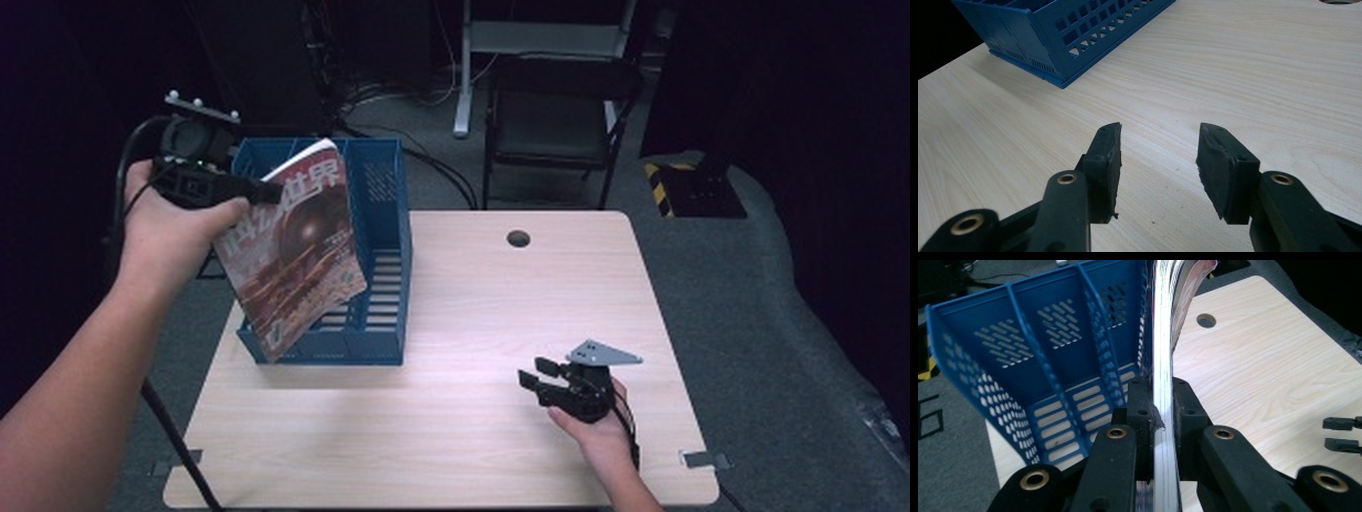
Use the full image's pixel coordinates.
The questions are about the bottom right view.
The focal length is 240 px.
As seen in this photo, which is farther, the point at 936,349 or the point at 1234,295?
the point at 1234,295

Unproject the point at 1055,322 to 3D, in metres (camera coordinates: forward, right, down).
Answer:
(0.349, -0.124, -0.093)

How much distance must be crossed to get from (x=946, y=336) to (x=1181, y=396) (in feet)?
0.937

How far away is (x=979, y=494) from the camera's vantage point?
0.988m

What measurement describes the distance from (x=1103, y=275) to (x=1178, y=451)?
30.5 centimetres

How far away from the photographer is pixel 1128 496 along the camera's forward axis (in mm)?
51

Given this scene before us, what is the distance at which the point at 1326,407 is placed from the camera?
509 mm

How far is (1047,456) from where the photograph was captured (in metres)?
0.445

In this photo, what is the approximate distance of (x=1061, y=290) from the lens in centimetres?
31.0

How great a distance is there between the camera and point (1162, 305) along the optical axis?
0.101 m

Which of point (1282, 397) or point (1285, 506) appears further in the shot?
point (1282, 397)

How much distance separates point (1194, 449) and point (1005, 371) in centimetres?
38.1

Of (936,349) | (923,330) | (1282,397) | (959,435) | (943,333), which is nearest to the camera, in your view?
(936,349)

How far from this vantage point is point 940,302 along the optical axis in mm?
1484

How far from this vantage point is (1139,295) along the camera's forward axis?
1.185ft

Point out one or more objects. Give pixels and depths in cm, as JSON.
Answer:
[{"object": "file rack", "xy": [1035, 346], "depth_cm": 27.1}]

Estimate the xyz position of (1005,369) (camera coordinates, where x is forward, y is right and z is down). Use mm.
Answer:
(375, -213, -27)

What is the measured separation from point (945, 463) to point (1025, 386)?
37.71 inches
